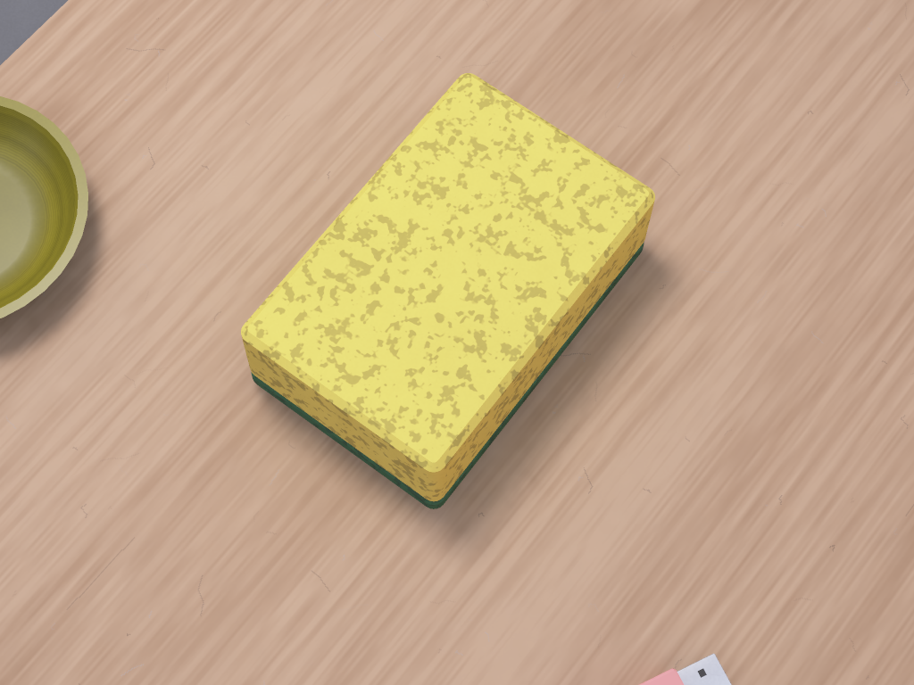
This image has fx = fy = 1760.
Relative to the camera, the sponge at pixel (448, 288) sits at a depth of 47.9 cm.
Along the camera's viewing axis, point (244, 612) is 47.9 cm out.
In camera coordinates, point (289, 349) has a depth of 47.1 cm.
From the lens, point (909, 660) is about 47.6 cm away.
